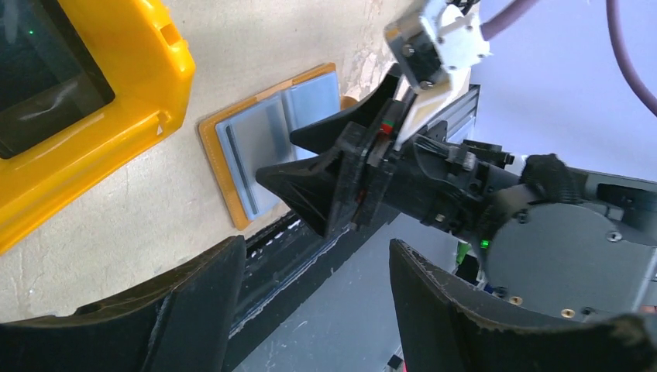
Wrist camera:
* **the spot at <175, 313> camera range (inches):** 3.1
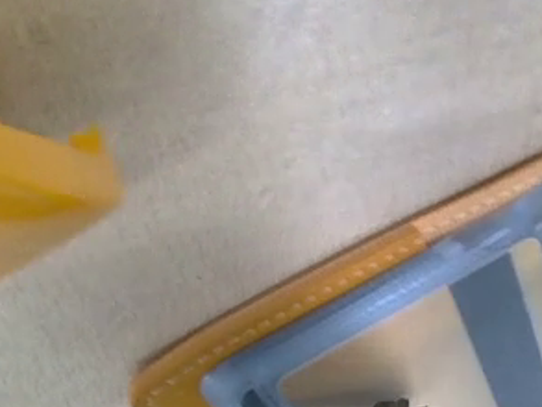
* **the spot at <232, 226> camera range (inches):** 5.2
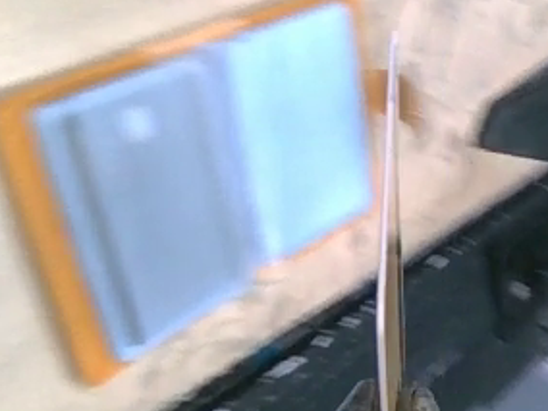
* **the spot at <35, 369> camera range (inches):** 11.5
